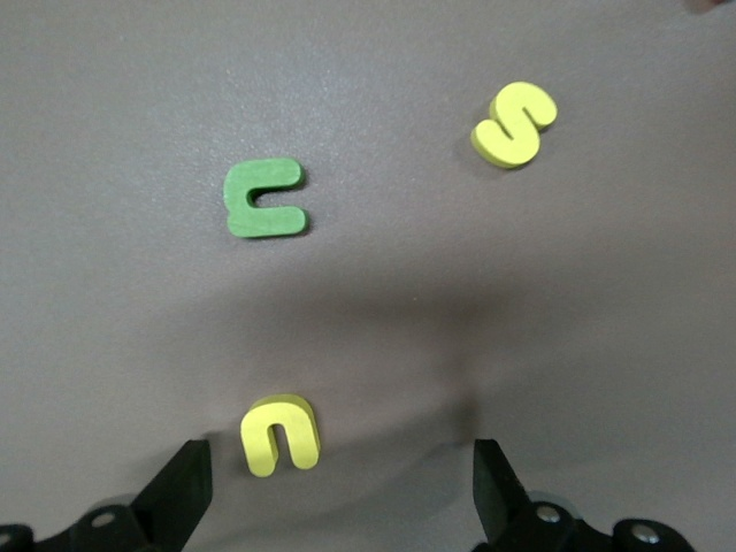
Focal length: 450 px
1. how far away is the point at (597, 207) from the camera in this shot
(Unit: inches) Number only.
5.7
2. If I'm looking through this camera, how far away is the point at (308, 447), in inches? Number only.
5.7
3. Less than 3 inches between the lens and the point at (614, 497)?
No
